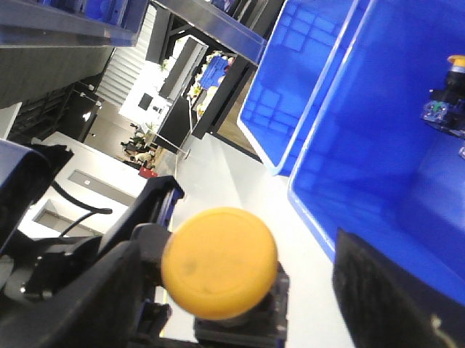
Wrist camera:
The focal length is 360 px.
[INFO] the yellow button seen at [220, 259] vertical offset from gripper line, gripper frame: up: 0.2 centimetres
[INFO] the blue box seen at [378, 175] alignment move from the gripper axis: right: 19.3 centimetres, then down: 11.1 centimetres
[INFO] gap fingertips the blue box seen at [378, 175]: 41.4 centimetres
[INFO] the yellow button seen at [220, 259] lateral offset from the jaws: left: 0.6 centimetres
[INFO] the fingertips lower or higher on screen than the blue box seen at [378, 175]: lower
